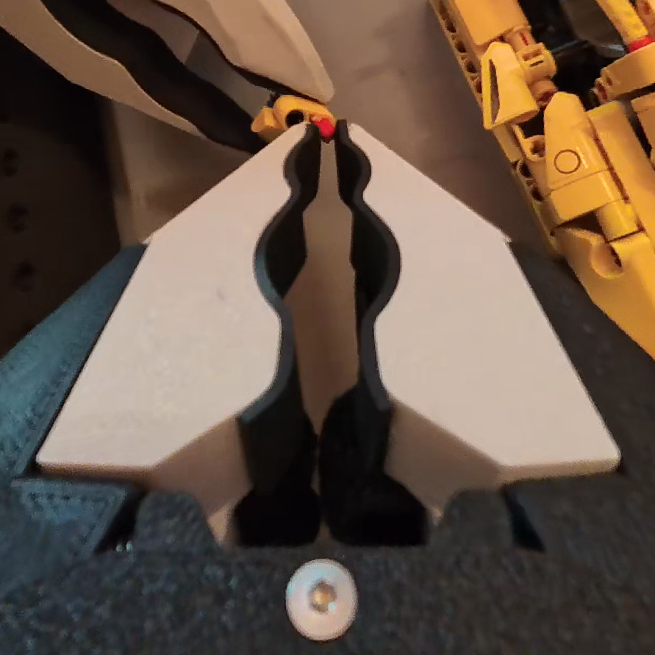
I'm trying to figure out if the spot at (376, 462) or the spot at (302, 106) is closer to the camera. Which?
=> The spot at (376, 462)
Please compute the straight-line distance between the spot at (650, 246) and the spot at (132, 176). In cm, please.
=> ~17.3 cm
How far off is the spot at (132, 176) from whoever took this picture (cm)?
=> ~21.7 cm
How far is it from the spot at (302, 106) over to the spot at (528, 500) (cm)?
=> ~11.0 cm
